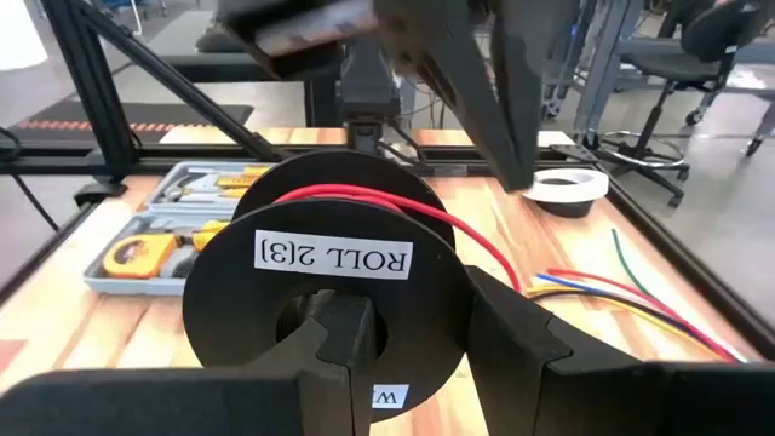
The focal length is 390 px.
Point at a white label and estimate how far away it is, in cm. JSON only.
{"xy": [288, 252], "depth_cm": 8.2}
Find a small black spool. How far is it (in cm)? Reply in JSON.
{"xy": [237, 297], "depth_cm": 8.8}
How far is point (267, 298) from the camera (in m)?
0.088
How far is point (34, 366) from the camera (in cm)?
33.0
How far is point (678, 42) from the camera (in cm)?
207.9
